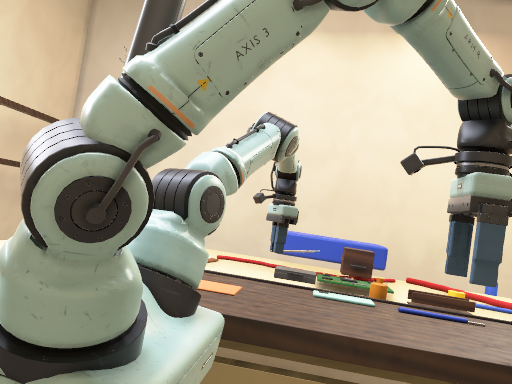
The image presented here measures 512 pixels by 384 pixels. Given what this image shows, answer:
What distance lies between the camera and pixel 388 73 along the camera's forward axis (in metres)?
3.048

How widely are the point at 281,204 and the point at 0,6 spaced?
2125 millimetres

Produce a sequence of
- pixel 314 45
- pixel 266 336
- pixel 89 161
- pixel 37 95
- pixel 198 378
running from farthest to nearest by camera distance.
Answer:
pixel 314 45 > pixel 37 95 > pixel 266 336 > pixel 198 378 > pixel 89 161

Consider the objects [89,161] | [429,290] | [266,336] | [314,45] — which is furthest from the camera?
[314,45]

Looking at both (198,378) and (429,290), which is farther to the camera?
(429,290)

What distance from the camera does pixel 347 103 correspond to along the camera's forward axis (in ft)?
10.069

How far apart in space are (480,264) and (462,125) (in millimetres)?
187

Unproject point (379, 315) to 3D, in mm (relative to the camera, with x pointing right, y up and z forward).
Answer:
(308, -308, 1151)

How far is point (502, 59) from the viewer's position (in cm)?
296.4

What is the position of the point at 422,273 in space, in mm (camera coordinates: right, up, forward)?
(1062, -520, 2942)

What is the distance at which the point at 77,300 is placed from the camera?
0.396m

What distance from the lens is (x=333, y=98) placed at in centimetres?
308.3

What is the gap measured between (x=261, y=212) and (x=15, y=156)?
1553 millimetres

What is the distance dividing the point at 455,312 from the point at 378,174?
5.760 feet

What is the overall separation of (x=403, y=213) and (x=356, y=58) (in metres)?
1.074

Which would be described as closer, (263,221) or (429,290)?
(429,290)

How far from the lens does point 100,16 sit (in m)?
3.328

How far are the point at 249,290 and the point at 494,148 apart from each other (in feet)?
2.602

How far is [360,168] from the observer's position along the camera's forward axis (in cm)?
303.2

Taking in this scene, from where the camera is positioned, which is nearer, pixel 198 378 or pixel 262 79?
pixel 198 378

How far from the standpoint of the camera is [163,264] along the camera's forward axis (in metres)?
0.665

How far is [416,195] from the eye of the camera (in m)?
2.977

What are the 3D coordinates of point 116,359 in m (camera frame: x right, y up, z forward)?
(-0.132, -0.158, 0.435)
